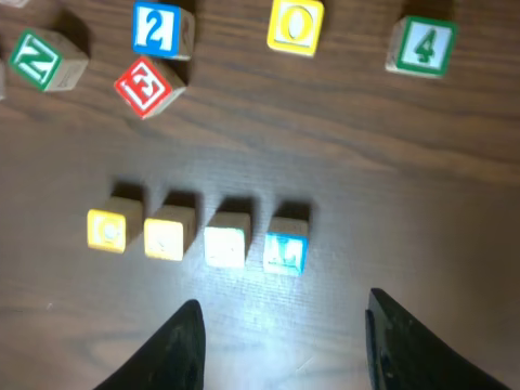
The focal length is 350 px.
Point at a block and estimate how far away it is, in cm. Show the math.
Pixel: (298, 26)
Opposite edges: (270, 20), (320, 29)
Apparent span = √((320 − 270)² + (29 − 20)²) = 51 px
True span ≈ 3.0 cm
Depth = focal length × true span ÷ apparent span = 350 × 3.0 ÷ 51 = 20.6 cm
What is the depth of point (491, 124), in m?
0.244
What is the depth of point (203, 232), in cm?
29.3
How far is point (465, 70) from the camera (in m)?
0.235
